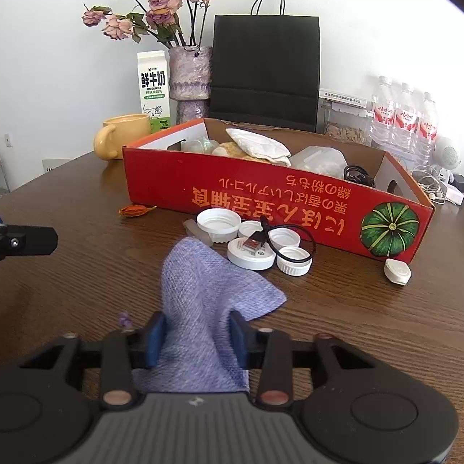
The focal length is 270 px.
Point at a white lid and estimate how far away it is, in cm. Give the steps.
Pixel: (259, 261)
Edge pixels: (227, 246), (273, 262)
Size in the image = √((273 - 227)² + (262 - 246)²) = 49 px
Actual size ≈ 3.9 cm
Distance from the camera = focal length × actual size / size in the image = 270 × 3.9 / 49 = 21.5 cm
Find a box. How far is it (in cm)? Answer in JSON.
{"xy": [381, 222], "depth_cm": 19.7}
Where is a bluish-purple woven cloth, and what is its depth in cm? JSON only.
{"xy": [203, 285], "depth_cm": 15.8}
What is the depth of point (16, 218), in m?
0.308
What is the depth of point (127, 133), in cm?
44.5
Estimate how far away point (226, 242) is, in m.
0.240
